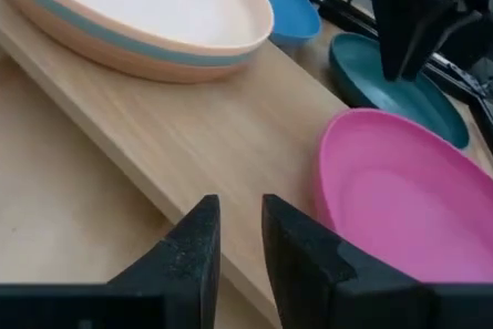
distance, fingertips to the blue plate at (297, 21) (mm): 384
